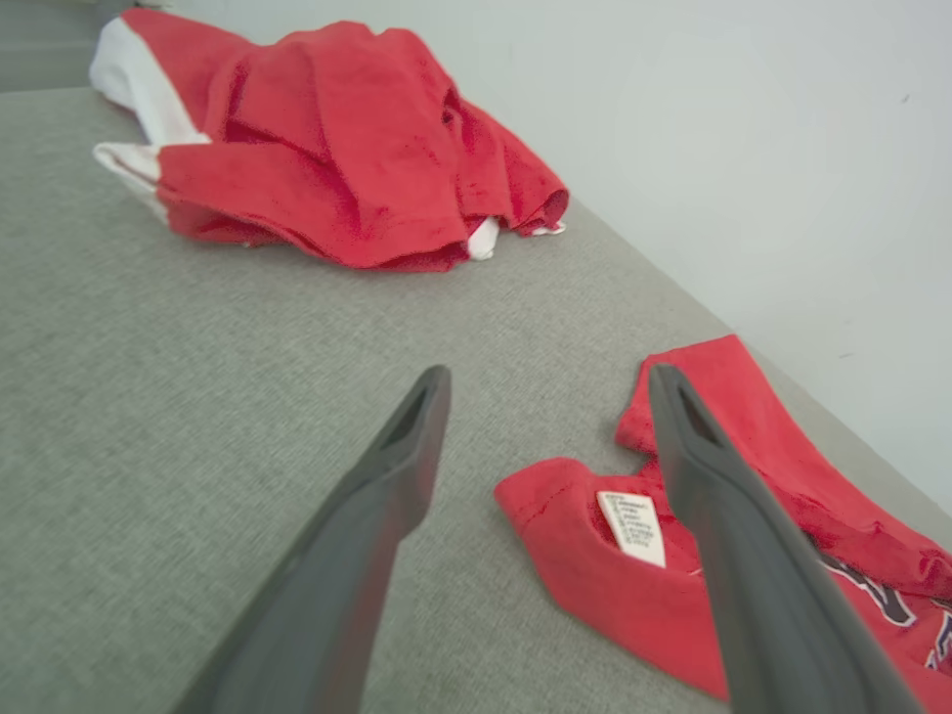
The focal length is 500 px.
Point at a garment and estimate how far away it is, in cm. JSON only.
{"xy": [323, 149], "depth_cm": 22.8}
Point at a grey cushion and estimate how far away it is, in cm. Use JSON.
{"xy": [150, 380], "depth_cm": 15.3}
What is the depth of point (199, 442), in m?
0.149
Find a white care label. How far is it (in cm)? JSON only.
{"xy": [629, 507], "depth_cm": 18.5}
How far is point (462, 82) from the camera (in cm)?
66.1
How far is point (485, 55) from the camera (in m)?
0.637
